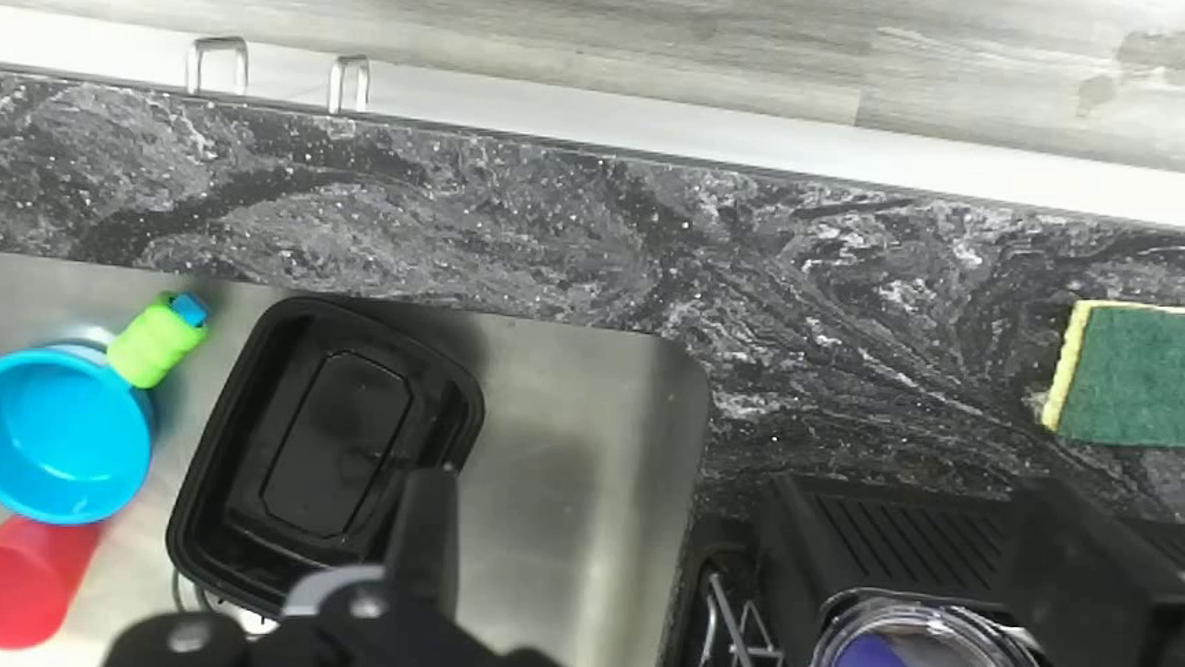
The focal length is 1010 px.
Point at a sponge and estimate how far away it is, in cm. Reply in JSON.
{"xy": [1147, 358], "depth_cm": 50.7}
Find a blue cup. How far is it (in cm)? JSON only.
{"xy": [52, 420], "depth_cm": 66.1}
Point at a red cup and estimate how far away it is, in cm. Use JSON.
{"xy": [10, 582], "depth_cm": 63.2}
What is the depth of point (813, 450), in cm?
53.4
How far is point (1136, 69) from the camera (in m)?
0.646
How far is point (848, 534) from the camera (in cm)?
43.1
